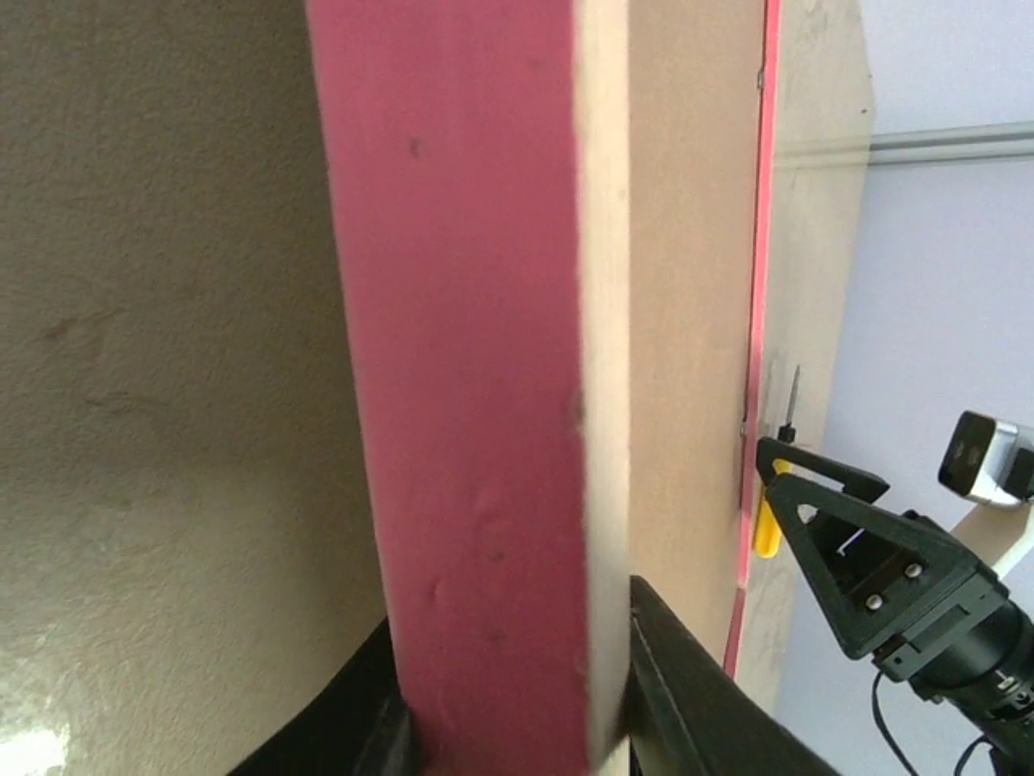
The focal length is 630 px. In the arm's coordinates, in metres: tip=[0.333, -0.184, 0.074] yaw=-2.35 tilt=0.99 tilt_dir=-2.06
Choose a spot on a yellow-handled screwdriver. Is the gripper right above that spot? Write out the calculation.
Yellow-handled screwdriver: at (766, 545)
Spot straight below the gripper: (274, 521)
Offset right in the picture ≈ 0.366 m
Offset up in the picture ≈ -0.147 m
Picture right, in the arm's axes = (cos(yaw), sin(yaw)) = (cos(-2.35), sin(-2.35)) = (-0.703, -0.711)
Picture up, in the arm's axes = (-sin(yaw), cos(yaw)) = (0.711, -0.703)
Move = offset right × picture right + offset up × picture up = 0.366 × (-0.703, -0.711) + (-0.147) × (0.711, -0.703) = (-0.362, -0.157) m
Target = tip + move = (0.333, -0.184) + (-0.362, -0.157) = (-0.029, -0.341) m
Length of the move = √((-0.362)² + (-0.157)²) = 0.395 m
Lined up (within 0.02 m)? 0.395 ≥ 0.02, so no
